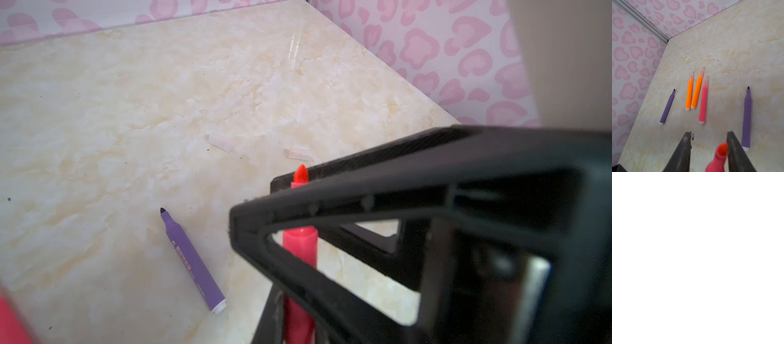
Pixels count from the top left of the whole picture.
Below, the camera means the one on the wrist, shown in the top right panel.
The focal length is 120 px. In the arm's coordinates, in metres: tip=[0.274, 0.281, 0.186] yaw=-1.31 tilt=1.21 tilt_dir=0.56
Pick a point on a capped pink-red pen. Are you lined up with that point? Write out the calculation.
Capped pink-red pen: pixel (703, 104)
Spot straight below the gripper: (767, 152)
Offset right in the image ≈ -0.136 m
Offset up in the image ≈ 0.114 m
Image right, in the arm's axes = (cos(yaw), sin(yaw)) = (cos(-1.31), sin(-1.31)) = (0.258, -0.966)
Image up, in the arm's axes = (-sin(yaw), cos(yaw)) = (0.966, 0.258)
Move = offset right * image right + offset up * image up = -0.136 * (0.258, -0.966) + 0.114 * (0.966, 0.258) = (0.075, 0.161) m
Target = tip + move = (0.274, 0.281) + (0.075, 0.161) = (0.349, 0.442) m
Length of the move = sqrt(0.075^2 + 0.161^2) = 0.178 m
Lined up (within 0.02 m)? 0.178 >= 0.02, so no
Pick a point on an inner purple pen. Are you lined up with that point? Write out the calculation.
Inner purple pen: pixel (747, 117)
Spot straight below the gripper: (767, 152)
Offset right in the image ≈ -0.019 m
Offset up in the image ≈ 0.060 m
Image right, in the arm's axes = (cos(yaw), sin(yaw)) = (cos(-1.31), sin(-1.31)) = (0.258, -0.966)
Image up, in the arm's axes = (-sin(yaw), cos(yaw)) = (0.966, 0.258)
Move = offset right * image right + offset up * image up = -0.019 * (0.258, -0.966) + 0.060 * (0.966, 0.258) = (0.053, 0.034) m
Target = tip + move = (0.274, 0.281) + (0.053, 0.034) = (0.327, 0.315) m
Length of the move = sqrt(0.053^2 + 0.034^2) = 0.063 m
Lined up (within 0.02 m)? 0.063 >= 0.02, so no
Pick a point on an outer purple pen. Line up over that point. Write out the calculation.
Outer purple pen: pixel (667, 106)
Spot straight below the gripper: (767, 152)
Offset right in the image ≈ -0.303 m
Offset up in the image ≈ 0.146 m
Image right, in the arm's axes = (cos(yaw), sin(yaw)) = (cos(-1.31), sin(-1.31)) = (0.258, -0.966)
Image up, in the arm's axes = (-sin(yaw), cos(yaw)) = (0.966, 0.258)
Move = offset right * image right + offset up * image up = -0.303 * (0.258, -0.966) + 0.146 * (0.966, 0.258) = (0.063, 0.330) m
Target = tip + move = (0.274, 0.281) + (0.063, 0.330) = (0.337, 0.611) m
Length of the move = sqrt(0.063^2 + 0.330^2) = 0.336 m
Lined up already (within 0.02 m)? 0.336 >= 0.02, so no
